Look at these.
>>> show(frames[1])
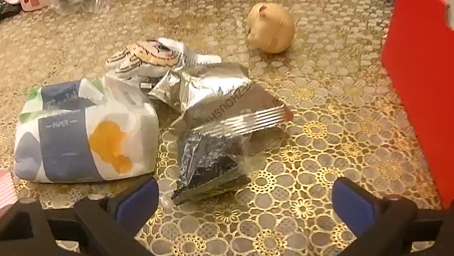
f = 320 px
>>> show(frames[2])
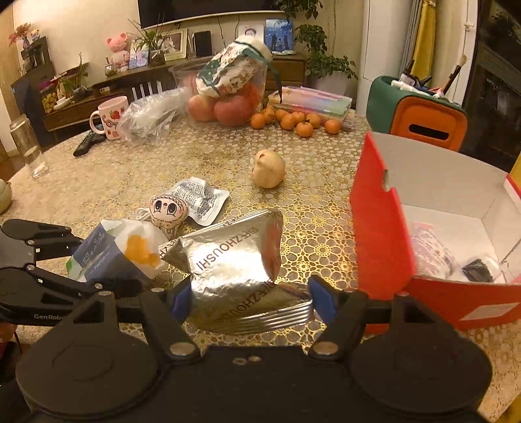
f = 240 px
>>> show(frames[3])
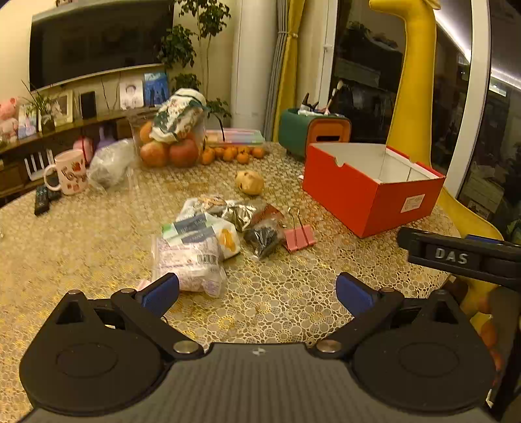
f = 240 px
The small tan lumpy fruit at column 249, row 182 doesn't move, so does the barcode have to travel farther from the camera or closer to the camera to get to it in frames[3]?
Farther.
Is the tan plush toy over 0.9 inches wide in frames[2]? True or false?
True.
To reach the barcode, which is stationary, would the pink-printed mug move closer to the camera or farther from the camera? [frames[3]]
Closer.
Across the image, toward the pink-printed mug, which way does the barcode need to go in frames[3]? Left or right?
Left.
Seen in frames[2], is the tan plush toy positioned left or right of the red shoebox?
Left.
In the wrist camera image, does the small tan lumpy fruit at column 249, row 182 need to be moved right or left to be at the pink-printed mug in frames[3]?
Left.
